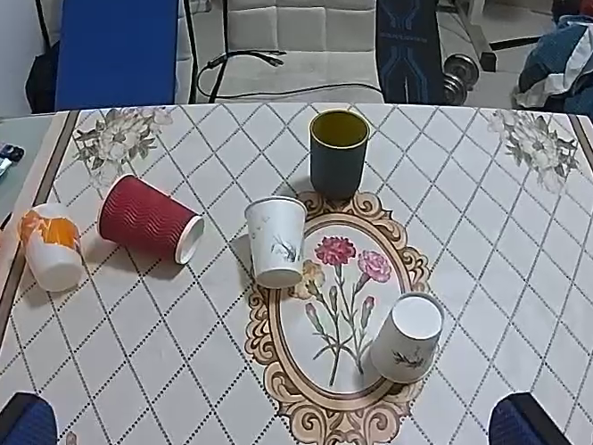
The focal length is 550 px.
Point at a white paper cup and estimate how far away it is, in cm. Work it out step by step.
Position in the image: (277, 242)
Edge pixels: (275, 195), (275, 290)
Size in pixels = 290 − 195 = 95 px
Actual size ≈ 10.9 cm
Depth = focal length × actual size / size in pixels = 550 × 10.9 / 95 = 63.1 cm
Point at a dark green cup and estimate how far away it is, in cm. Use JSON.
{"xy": [338, 152], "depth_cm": 63.8}
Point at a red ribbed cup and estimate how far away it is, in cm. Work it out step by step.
Position in the image: (149, 218)
Edge pixels: (132, 254), (166, 194)
Size in pixels = √((166 − 132)² + (254 − 194)²) = 69 px
Actual size ≈ 8.2 cm
Depth = focal length × actual size / size in pixels = 550 × 8.2 / 69 = 65.4 cm
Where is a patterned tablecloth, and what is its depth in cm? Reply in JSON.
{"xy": [176, 436], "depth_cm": 52.4}
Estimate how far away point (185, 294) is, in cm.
62.6
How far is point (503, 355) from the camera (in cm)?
56.2
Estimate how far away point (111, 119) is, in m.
0.82
